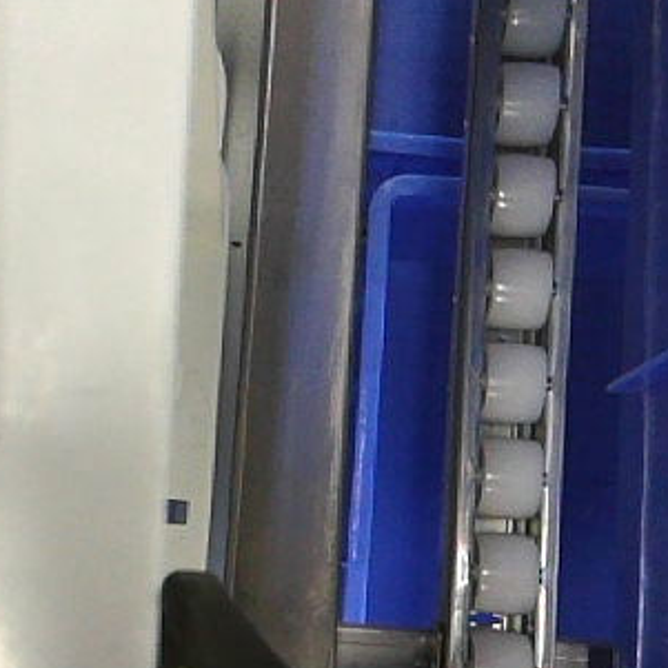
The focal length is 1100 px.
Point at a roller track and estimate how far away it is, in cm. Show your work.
Pixel: (513, 391)
Edges: (458, 353), (567, 358)
Span in the image = √((567 - 458)² + (358 - 353)²) = 109 px
Physical span ≈ 3.9 cm
Depth = focal length · physical span / span in the image = 1100 · 3.9 / 109 = 39.4 cm
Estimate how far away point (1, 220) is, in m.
0.096
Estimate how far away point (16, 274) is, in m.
0.096
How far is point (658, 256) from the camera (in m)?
0.342
